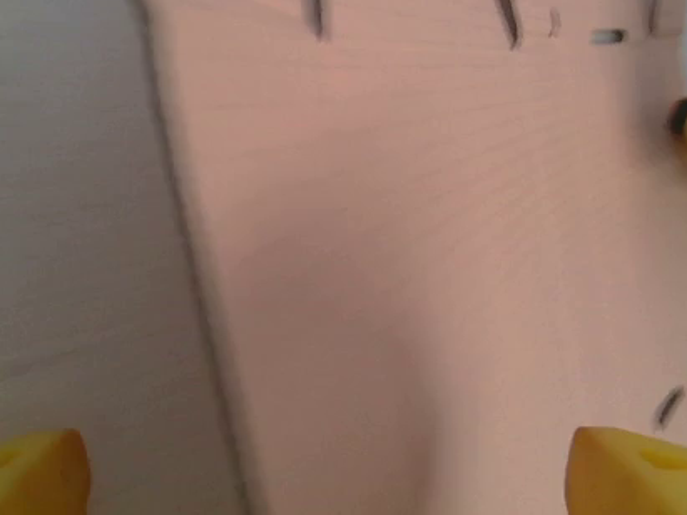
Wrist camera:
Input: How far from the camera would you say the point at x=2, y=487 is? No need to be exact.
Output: Depth: 73 millimeters.
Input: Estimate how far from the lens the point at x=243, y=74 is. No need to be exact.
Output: It's roughly 120 millimeters from the lens.
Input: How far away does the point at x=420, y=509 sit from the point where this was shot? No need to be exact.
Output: About 153 millimeters from the camera.
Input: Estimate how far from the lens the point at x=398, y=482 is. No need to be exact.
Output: It's 148 millimeters away.
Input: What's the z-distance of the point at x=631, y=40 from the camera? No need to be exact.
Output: It's 270 millimeters away.
